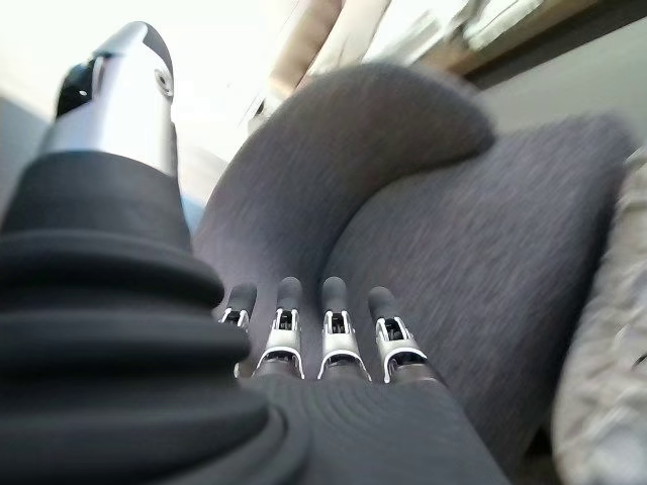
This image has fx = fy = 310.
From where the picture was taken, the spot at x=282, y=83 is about 2162 millimeters away.
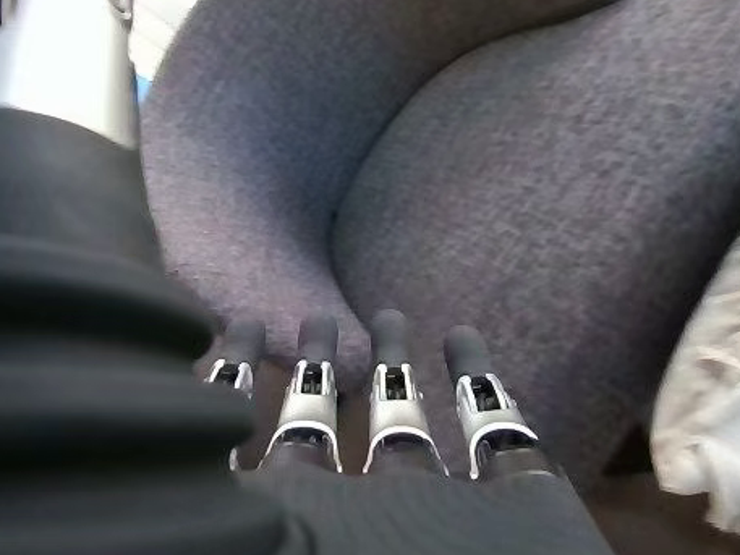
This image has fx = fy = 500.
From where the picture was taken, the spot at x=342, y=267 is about 768 millimeters away.
